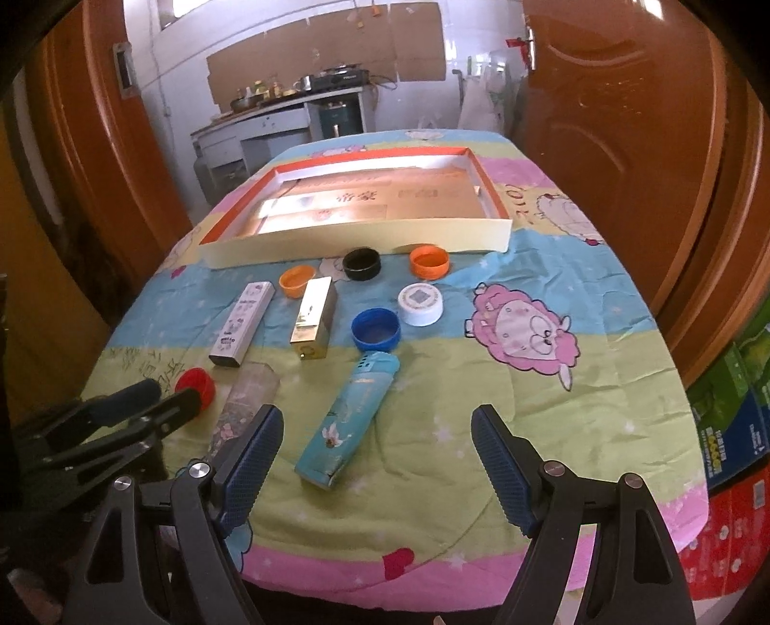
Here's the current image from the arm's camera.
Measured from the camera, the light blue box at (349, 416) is 15 centimeters away.
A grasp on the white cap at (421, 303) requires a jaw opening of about 3 centimeters.
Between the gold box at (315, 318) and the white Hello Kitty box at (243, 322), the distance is 6 centimeters.
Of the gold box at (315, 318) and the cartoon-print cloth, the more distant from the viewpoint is the gold box.
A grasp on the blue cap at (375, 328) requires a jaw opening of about 3 centimeters.
